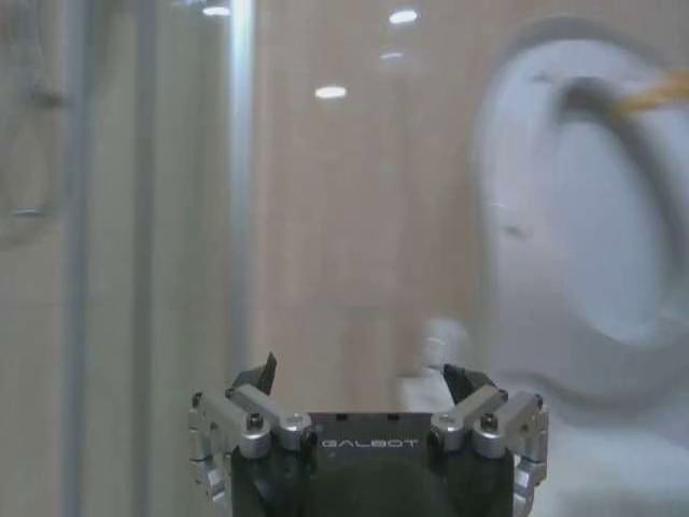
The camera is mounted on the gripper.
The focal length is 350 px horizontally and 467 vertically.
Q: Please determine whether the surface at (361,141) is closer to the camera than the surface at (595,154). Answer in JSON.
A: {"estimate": false}
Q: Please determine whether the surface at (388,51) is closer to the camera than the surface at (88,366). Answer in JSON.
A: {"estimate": false}
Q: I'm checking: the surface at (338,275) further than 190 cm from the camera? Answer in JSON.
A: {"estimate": false}
